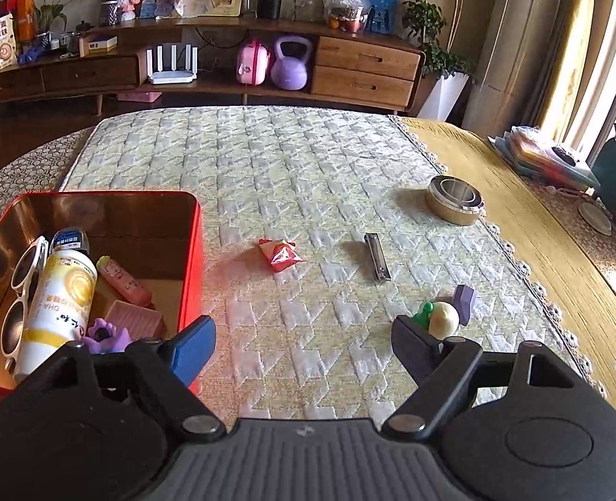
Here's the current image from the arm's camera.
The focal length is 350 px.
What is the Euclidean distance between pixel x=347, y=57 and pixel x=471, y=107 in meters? 0.78
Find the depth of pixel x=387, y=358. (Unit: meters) 0.26
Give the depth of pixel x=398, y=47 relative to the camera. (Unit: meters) 1.42
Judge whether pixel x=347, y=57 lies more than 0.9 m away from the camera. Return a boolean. True
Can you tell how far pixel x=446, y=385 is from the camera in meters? 0.07
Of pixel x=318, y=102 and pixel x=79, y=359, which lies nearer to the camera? pixel x=79, y=359
